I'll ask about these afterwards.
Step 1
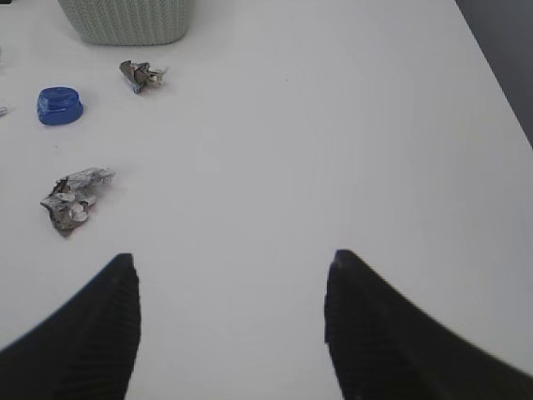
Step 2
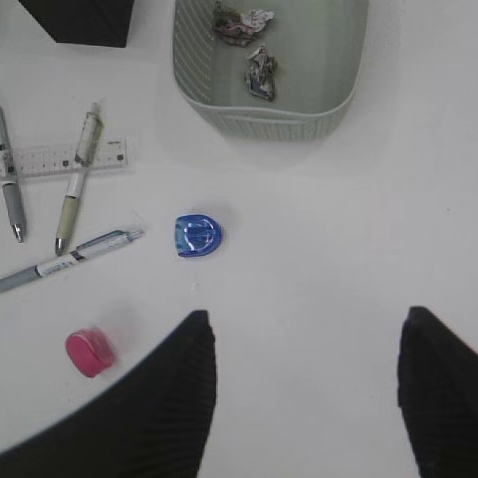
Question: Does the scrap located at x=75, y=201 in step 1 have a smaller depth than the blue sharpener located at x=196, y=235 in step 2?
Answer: Yes.

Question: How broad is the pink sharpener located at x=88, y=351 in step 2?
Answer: Roughly 4.0 cm.

